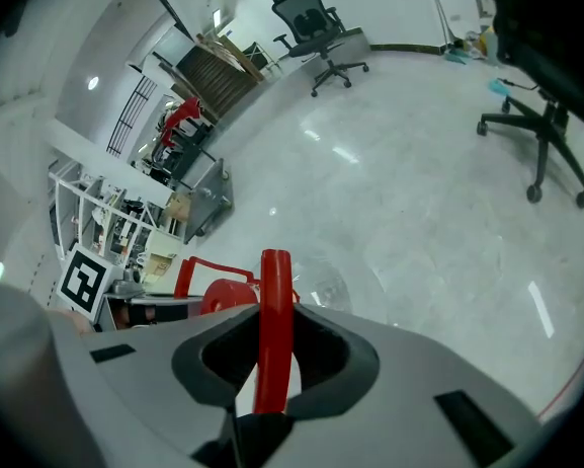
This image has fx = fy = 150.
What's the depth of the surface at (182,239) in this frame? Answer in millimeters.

I'd say 1765 millimeters.

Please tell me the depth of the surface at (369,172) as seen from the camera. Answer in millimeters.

That's 661 millimeters.

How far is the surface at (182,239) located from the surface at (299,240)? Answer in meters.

I get 1.81 meters.

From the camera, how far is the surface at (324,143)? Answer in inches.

Roughly 36 inches from the viewpoint.

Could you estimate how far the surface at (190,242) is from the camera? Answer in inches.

The surface at (190,242) sits about 62 inches away.

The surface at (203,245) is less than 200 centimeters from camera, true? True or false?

True

